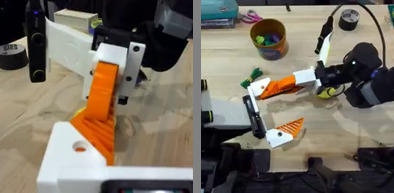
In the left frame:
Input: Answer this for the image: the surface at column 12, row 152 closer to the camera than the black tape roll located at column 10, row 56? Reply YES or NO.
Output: YES
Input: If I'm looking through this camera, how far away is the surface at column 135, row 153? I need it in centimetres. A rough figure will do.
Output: 35 centimetres
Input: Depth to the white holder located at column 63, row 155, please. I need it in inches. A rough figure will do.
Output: 5 inches
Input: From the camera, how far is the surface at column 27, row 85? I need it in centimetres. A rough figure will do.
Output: 52 centimetres
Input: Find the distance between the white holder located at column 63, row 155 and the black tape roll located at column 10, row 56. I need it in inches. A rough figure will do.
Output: 20 inches
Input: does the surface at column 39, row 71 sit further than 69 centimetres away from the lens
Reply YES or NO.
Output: NO
